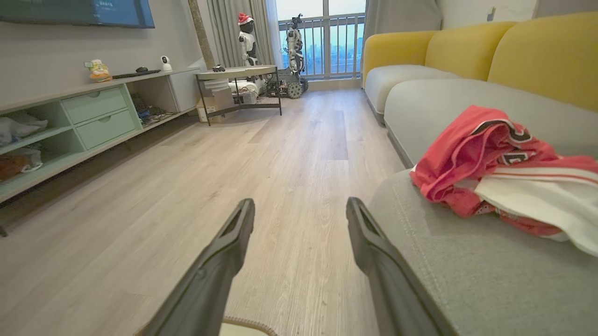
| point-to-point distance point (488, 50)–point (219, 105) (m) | 2.16 |
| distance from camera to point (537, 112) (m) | 0.70 |
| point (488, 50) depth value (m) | 1.39 |
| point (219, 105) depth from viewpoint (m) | 2.31 |
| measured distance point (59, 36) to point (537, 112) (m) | 2.57 |
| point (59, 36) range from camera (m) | 1.48 |
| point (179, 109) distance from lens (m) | 2.09 |
